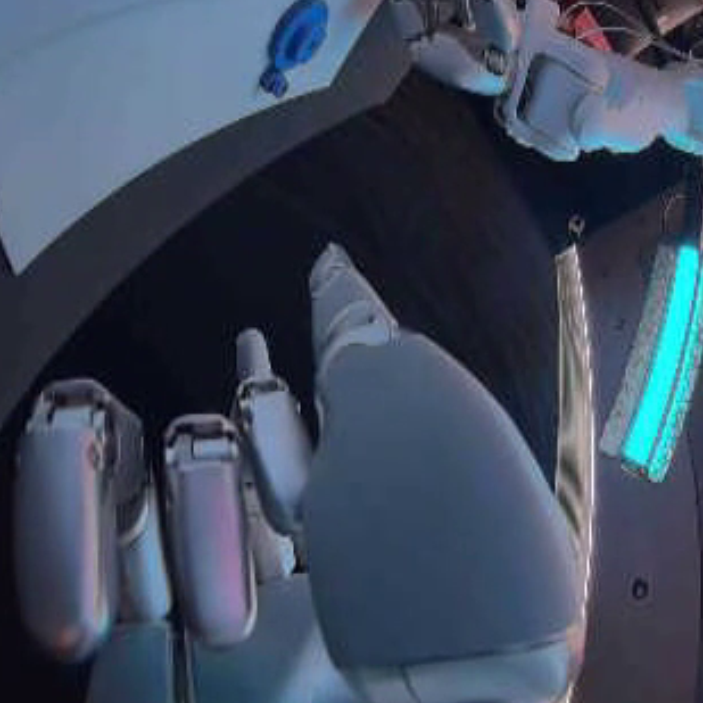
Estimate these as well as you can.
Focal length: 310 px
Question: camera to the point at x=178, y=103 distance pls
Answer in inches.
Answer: About 6.6in.

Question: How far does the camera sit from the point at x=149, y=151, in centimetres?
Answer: It's roughly 17.3cm from the lens.

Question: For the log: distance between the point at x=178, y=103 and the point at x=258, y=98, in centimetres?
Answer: It's about 10.5cm.

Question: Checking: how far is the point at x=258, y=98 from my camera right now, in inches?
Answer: Roughly 9.9in from the viewpoint.

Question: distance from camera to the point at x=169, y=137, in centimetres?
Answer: I'd estimate 18.3cm.

